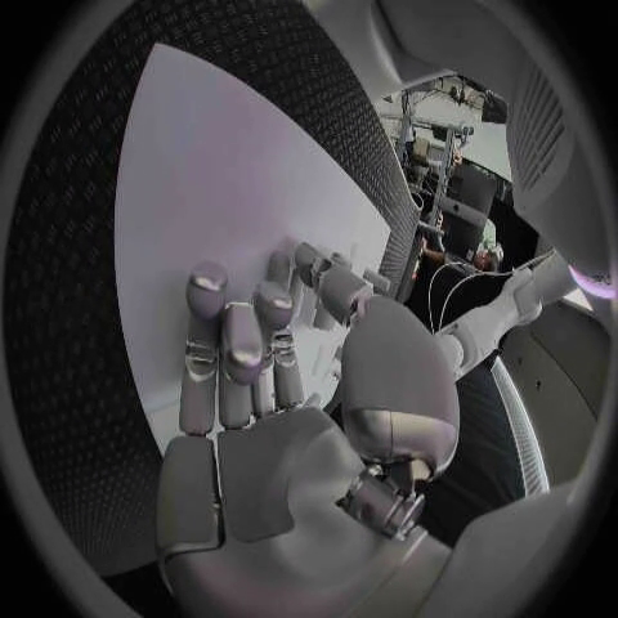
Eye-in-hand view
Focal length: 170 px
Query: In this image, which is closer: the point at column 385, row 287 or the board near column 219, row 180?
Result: the board near column 219, row 180
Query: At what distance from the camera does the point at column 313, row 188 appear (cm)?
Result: 13.0 cm
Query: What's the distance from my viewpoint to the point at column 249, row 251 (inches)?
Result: 4.3 in
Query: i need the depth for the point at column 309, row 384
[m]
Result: 0.279 m
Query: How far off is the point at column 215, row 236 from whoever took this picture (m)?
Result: 0.088 m
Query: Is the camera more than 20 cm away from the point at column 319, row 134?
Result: nope
